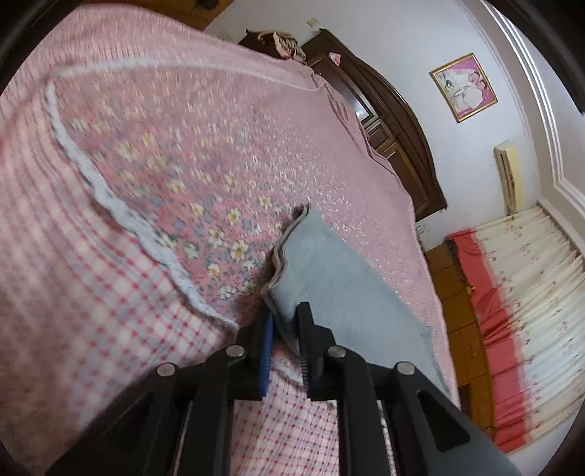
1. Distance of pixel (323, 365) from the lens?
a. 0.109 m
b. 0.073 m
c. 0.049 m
b.
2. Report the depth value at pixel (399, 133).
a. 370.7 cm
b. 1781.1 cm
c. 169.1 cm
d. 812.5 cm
c.
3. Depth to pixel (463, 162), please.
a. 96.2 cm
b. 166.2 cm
b.
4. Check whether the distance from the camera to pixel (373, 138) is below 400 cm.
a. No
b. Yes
b.
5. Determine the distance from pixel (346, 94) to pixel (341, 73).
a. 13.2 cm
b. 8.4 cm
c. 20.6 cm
c.
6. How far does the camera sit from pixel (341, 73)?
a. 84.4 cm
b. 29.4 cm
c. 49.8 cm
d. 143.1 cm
d.
